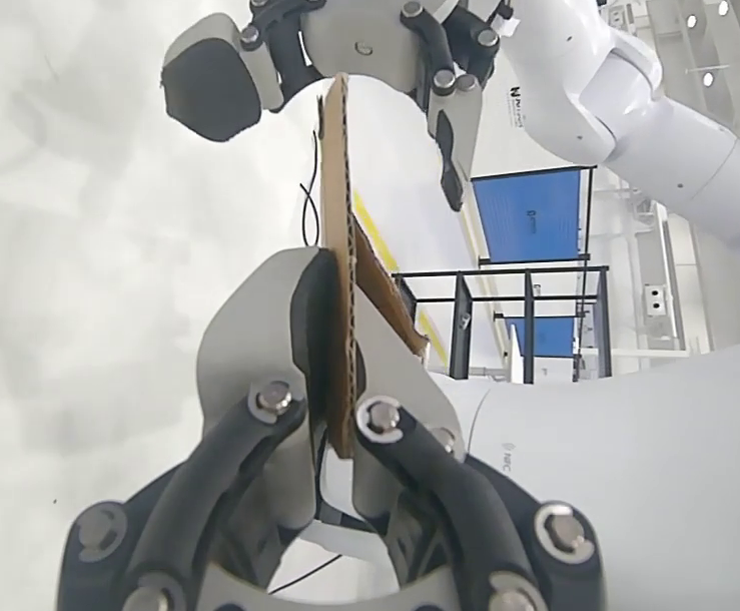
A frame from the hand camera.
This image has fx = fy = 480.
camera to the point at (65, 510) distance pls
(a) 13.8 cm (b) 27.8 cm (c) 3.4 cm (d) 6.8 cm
(b)
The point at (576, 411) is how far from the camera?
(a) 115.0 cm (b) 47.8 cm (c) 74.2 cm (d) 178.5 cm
(b)
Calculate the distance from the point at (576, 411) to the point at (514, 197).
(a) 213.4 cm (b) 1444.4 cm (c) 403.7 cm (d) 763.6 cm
(c)
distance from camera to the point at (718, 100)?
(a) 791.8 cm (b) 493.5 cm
(b)
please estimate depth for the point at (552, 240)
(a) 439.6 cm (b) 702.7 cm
(a)
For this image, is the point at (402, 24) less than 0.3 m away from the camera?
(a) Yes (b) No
(a)
